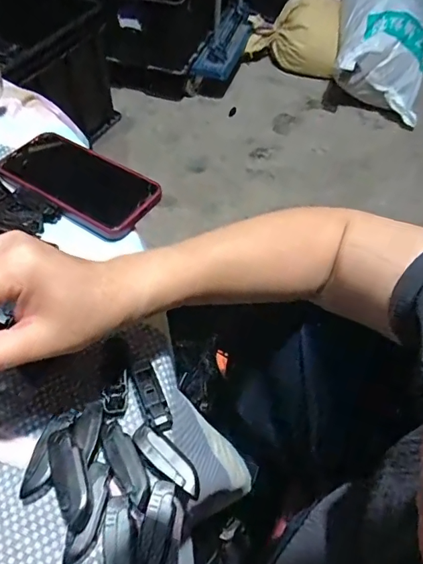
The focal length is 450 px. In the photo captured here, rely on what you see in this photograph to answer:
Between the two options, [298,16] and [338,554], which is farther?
[298,16]

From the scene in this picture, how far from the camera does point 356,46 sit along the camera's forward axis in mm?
1706

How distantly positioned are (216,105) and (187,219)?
635 mm

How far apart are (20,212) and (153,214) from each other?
1146mm

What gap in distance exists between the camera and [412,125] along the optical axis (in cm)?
191.6

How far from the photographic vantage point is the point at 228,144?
5.726ft

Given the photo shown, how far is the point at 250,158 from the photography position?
5.525 ft

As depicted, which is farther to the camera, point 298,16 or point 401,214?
point 298,16

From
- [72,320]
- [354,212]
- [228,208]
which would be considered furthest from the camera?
[228,208]

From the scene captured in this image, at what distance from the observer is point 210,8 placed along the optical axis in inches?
67.25

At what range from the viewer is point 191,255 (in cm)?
30.4

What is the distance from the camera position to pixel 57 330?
23.3 cm

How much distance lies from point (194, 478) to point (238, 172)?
1508 millimetres

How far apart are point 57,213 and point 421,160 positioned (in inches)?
59.83

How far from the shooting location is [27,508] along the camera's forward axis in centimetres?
27.9

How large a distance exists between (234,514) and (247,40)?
1963mm

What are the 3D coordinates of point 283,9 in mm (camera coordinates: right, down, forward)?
(319, -1215, 1960)

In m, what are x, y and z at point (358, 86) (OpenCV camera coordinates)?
(0.596, -0.797, 1.806)

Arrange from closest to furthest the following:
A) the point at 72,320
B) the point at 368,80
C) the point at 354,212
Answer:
the point at 72,320 < the point at 354,212 < the point at 368,80

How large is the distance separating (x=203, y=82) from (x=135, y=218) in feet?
5.38

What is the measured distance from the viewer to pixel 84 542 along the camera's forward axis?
0.26 metres

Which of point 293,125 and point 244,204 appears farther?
point 293,125

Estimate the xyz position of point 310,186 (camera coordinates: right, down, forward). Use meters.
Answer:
(0.365, -0.352, 1.644)
